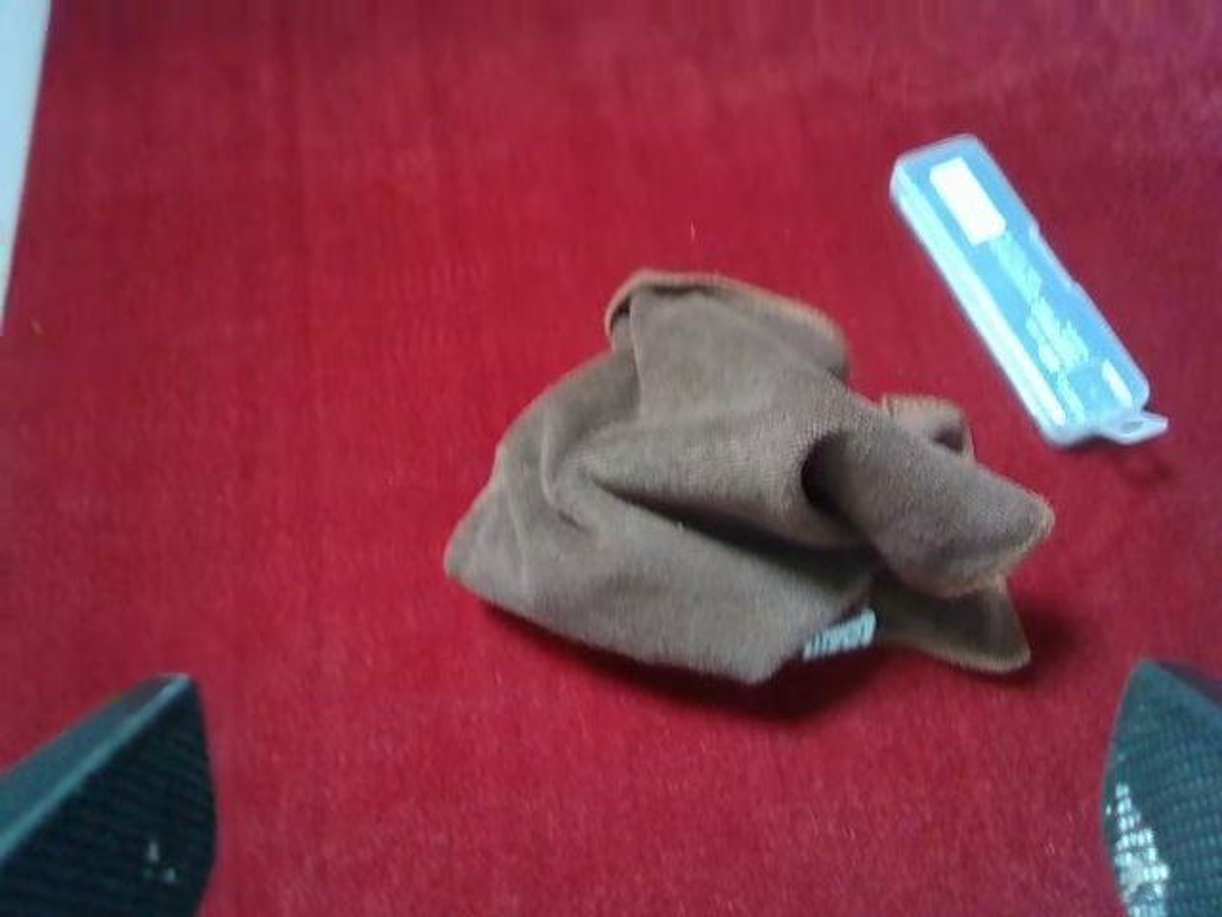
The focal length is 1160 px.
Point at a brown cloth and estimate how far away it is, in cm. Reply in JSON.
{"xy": [697, 501], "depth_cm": 31.8}
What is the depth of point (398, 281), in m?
0.467
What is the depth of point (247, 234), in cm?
48.6
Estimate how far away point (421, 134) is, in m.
0.508
